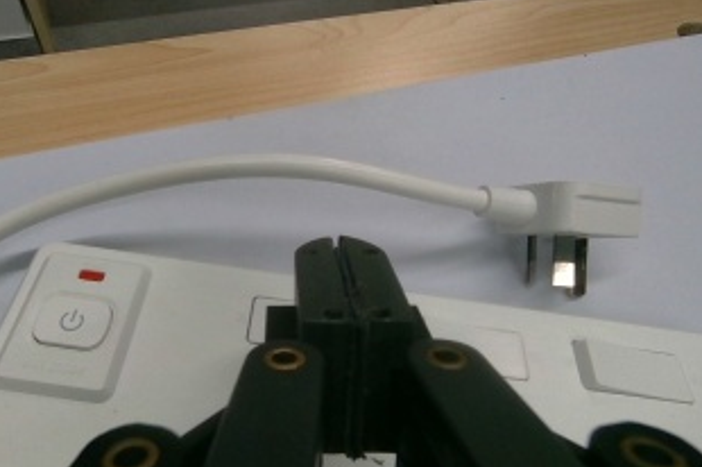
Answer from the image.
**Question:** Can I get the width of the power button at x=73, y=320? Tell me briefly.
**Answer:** The power button at x=73, y=320 measures 18 millimeters across.

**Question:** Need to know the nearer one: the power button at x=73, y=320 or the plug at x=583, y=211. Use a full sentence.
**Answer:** Out of the power button at x=73, y=320 and the plug at x=583, y=211, closest to the camera is the power button.

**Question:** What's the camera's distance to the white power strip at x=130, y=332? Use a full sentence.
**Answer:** Along the camera's viewing axis, the white power strip at x=130, y=332 is 125 millimeters out.

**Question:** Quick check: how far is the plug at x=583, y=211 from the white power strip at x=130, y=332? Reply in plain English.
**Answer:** Straight-line distance, the plug at x=583, y=211 to the white power strip at x=130, y=332: 138 millimeters.

